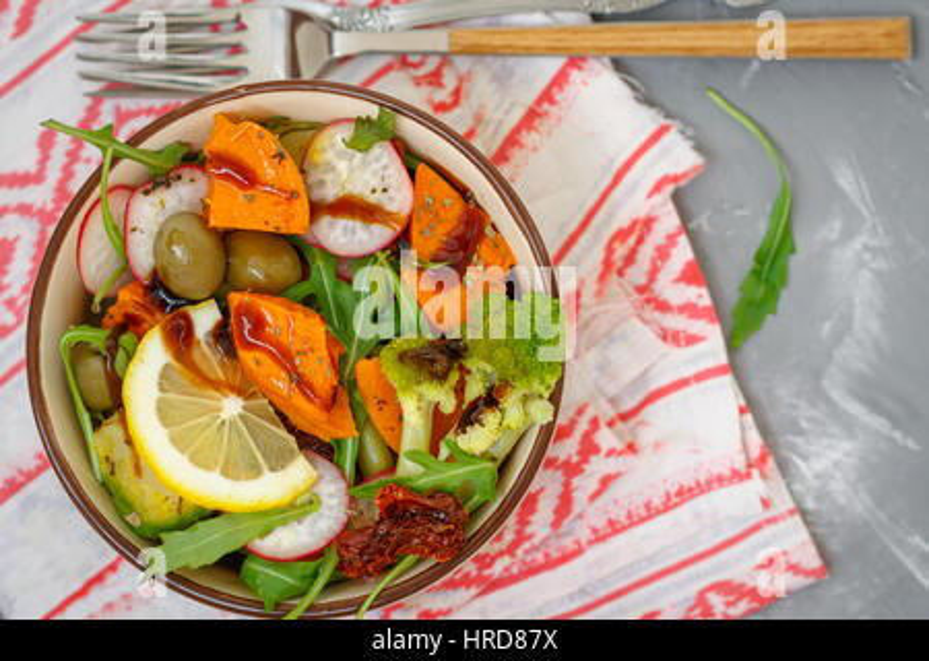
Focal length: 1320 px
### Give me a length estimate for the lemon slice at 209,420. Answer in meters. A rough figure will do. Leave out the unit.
0.05

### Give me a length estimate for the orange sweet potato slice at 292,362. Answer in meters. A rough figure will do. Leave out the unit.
0.05

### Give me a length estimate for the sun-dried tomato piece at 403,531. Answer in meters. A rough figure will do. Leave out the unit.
0.03

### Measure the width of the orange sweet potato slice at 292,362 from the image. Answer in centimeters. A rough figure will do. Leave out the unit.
2

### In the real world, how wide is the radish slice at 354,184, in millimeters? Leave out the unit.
34

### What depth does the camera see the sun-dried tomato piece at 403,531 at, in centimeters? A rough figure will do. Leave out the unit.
33

